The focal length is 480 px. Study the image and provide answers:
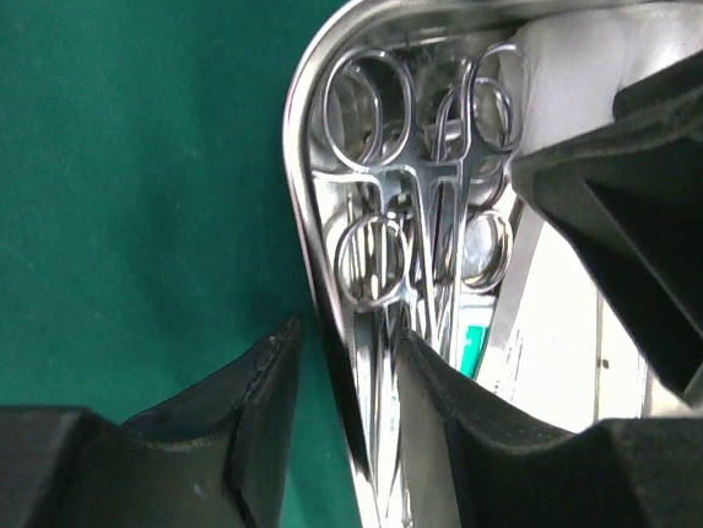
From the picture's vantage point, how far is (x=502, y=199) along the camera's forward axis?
0.158 meters

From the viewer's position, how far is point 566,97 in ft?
0.480

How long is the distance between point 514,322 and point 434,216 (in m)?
0.058

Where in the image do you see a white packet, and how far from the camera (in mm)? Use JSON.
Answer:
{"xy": [550, 334], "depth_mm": 187}

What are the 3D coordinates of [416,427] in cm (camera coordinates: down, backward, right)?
(3.5, -10.1, 1.4)

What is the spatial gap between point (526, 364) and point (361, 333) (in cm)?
7.8

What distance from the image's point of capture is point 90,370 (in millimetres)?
129

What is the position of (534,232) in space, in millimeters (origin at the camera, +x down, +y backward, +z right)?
(-11, -166, 63)

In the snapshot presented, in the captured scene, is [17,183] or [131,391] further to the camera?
[131,391]

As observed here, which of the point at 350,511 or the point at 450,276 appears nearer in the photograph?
the point at 450,276

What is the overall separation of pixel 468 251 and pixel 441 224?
0.018 meters

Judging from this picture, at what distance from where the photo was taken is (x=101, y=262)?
12.3 centimetres

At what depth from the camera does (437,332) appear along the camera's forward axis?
0.158m

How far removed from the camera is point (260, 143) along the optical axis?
131 mm

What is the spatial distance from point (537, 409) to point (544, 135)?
4.46 inches

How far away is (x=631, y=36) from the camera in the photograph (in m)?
0.150

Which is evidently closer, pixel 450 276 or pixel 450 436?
pixel 450 436

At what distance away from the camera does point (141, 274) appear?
0.419 ft
